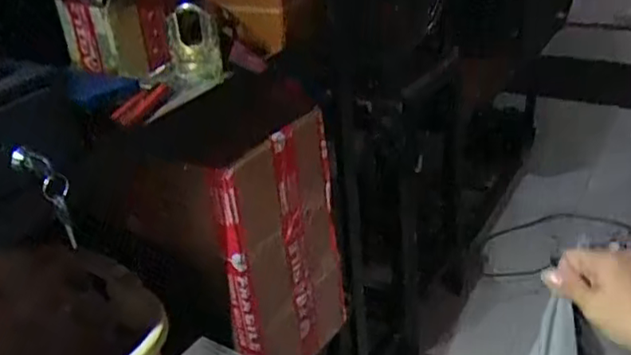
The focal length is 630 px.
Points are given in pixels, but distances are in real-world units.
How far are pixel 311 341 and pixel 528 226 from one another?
1601 mm

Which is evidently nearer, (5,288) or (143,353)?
(143,353)

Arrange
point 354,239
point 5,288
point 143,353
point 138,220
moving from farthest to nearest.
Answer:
point 354,239 > point 138,220 > point 5,288 > point 143,353

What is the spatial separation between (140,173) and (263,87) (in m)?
0.21

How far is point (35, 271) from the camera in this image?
772mm

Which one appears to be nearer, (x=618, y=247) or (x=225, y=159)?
(x=225, y=159)

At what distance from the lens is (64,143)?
0.81 meters

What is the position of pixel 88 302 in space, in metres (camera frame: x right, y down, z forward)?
(-0.286, 0.157, 0.792)

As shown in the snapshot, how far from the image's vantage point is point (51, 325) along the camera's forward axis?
79.2cm

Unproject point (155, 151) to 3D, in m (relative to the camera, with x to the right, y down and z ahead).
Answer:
(-0.199, -0.032, 0.783)

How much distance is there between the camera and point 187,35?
689mm

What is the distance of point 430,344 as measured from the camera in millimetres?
1776

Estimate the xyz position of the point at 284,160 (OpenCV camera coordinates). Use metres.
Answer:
(-0.040, -0.022, 0.804)

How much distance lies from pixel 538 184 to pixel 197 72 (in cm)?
200.2

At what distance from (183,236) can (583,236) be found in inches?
71.65

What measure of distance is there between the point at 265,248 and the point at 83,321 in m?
0.25

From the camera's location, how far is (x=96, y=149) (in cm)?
80.1

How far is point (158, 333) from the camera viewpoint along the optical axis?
27.10 inches

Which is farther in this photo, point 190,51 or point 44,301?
point 44,301

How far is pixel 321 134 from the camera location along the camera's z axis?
85.8 cm

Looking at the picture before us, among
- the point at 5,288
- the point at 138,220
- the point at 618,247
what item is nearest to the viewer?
the point at 5,288

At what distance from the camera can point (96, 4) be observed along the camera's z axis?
693 millimetres

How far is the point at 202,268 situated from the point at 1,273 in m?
0.25
